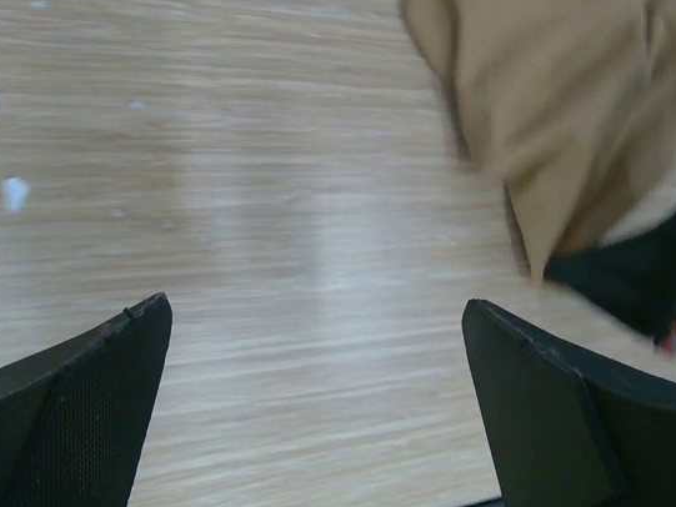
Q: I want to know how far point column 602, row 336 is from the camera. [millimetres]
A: 371 millimetres
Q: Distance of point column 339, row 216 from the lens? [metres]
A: 0.289 metres
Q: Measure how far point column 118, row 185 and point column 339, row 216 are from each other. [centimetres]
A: 12.1 centimetres
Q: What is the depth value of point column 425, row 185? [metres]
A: 0.306 metres
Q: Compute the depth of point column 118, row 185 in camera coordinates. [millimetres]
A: 247 millimetres
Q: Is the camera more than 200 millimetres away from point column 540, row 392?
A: Nope
